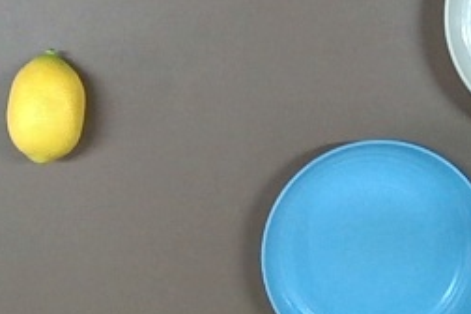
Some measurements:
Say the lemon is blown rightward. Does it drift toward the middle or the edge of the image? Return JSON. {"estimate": "the middle"}
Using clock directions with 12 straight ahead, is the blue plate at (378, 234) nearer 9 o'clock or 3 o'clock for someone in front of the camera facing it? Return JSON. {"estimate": "9 o'clock"}
